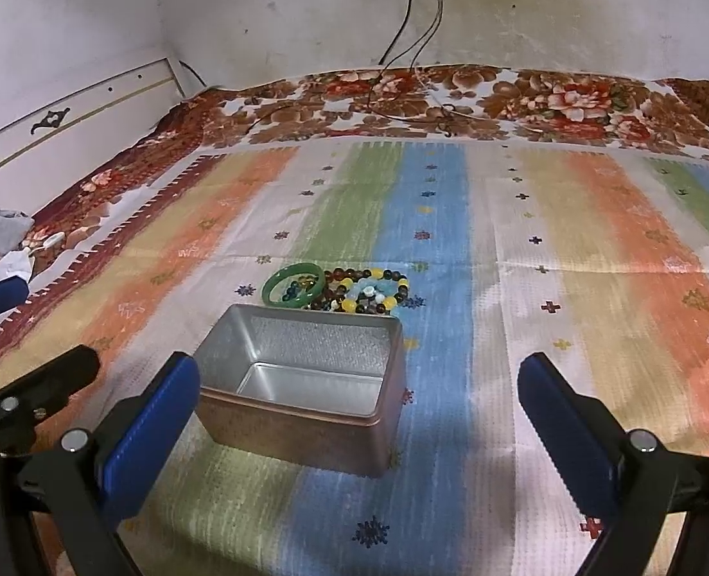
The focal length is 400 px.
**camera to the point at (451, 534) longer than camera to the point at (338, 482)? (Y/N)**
N

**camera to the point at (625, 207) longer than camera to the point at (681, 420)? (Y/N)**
Y

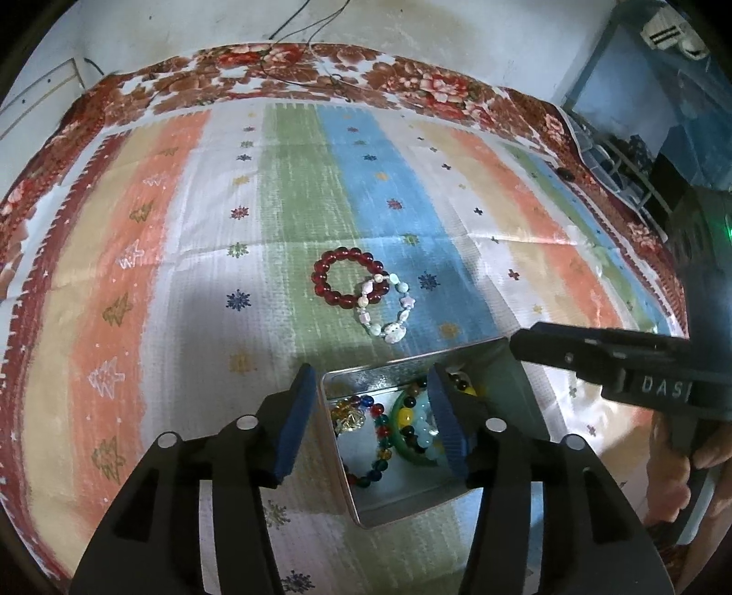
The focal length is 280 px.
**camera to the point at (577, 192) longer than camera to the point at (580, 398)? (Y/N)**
Y

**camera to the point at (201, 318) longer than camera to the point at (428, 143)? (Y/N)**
N

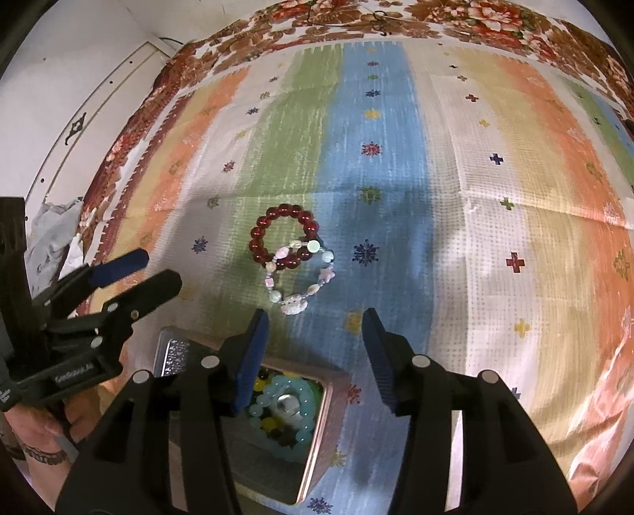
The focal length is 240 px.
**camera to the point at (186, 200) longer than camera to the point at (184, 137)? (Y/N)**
N

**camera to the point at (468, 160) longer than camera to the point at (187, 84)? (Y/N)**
N

